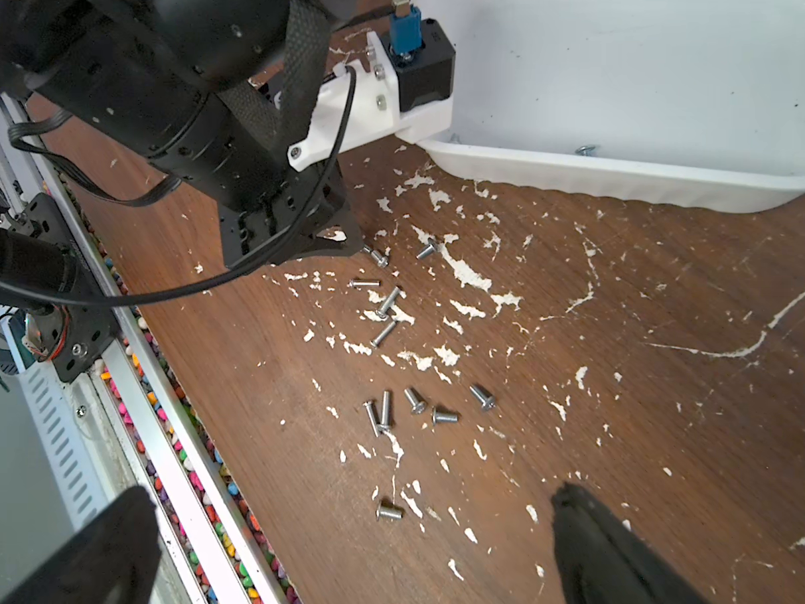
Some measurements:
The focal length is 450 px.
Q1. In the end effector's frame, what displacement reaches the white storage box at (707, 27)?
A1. Right: 22.3 cm, up: 8.5 cm and forward: 25.2 cm

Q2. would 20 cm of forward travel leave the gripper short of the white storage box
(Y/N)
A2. Y

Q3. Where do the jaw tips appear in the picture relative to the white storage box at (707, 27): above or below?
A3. Below

